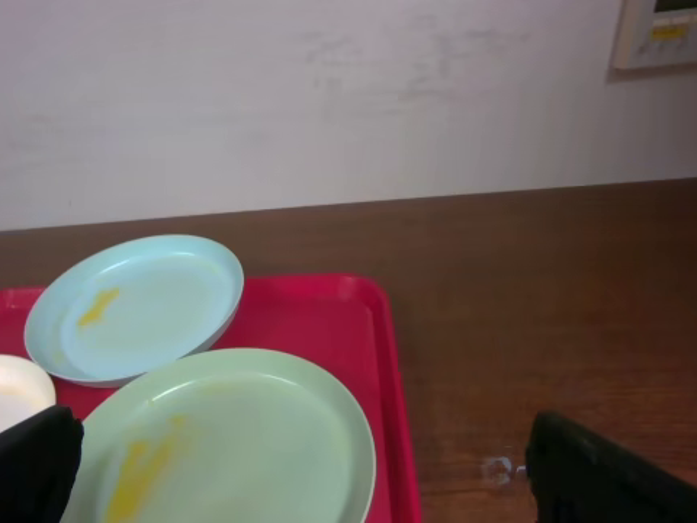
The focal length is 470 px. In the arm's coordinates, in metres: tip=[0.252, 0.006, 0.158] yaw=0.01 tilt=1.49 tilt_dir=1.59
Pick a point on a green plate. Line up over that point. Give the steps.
Green plate: pixel (233, 436)
Going straight down, the gripper lands: below the image
Error right in the image ~ -0.061 m
Error up in the image ~ 0.141 m
Image right, in the arm's axes = (cos(yaw), sin(yaw)) = (cos(0.01), sin(0.01)) = (1.000, 0.010)
Image up, in the arm's axes = (-sin(yaw), cos(yaw)) = (-0.010, 1.000)
Move = error right * image right + error up * image up = -0.061 * (1.000, 0.010) + 0.141 * (-0.010, 1.000) = (-0.062, 0.140) m
Goal = tip + move = (0.252, 0.006) + (-0.062, 0.140) = (0.190, 0.146) m
Distance to move = sqrt((-0.062)**2 + 0.140**2) = 0.153 m
Already lined up (within 0.02 m)? 0.153 >= 0.02, so no
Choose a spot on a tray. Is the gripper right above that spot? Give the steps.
Tray: pixel (320, 313)
Going straight down, the gripper lands: below the image
Error right in the image ~ -0.001 m
Error up in the image ~ 0.274 m
Image right, in the arm's axes = (cos(yaw), sin(yaw)) = (cos(0.01), sin(0.01)) = (1.000, 0.010)
Image up, in the arm's axes = (-sin(yaw), cos(yaw)) = (-0.010, 1.000)
Move = error right * image right + error up * image up = -0.001 * (1.000, 0.010) + 0.274 * (-0.010, 1.000) = (-0.004, 0.274) m
Goal = tip + move = (0.252, 0.006) + (-0.004, 0.274) = (0.248, 0.280) m
Distance to move = sqrt((-0.004)**2 + 0.274**2) = 0.274 m
Lined up (within 0.02 m)? 0.274 >= 0.02, so no
